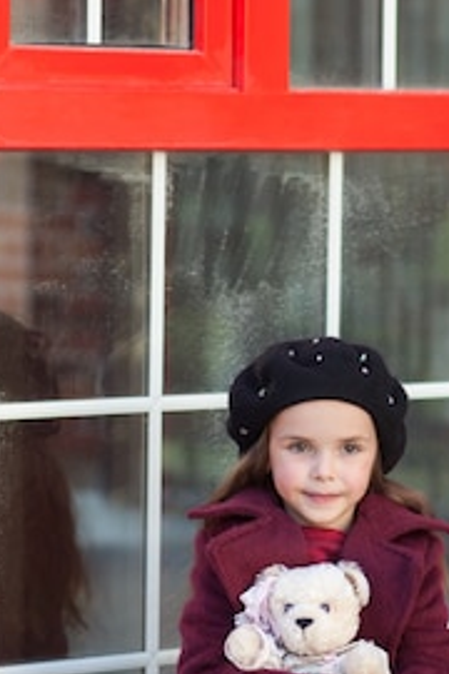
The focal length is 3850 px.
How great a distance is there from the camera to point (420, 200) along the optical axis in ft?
19.4

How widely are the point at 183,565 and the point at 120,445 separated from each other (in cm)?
23

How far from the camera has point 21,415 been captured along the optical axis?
17.9 ft

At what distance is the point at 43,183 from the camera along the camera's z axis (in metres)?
5.43

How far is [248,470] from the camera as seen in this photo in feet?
17.3

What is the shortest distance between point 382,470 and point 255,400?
231 millimetres

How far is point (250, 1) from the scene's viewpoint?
18.3 ft

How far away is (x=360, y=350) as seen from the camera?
17.1ft

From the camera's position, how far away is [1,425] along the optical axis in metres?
5.42

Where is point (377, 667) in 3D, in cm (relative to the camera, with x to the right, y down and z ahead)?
(20, 43, 505)

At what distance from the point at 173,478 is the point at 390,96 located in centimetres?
67

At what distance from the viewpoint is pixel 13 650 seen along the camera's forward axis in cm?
548

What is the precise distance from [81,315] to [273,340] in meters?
0.36

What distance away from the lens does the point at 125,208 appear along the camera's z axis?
219 inches

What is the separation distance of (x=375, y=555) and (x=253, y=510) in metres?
0.18

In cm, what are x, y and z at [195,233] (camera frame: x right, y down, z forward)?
(-4, -15, 565)

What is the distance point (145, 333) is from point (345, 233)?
40 cm

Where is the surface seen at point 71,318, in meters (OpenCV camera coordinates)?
(-0.22, -0.03, 5.51)
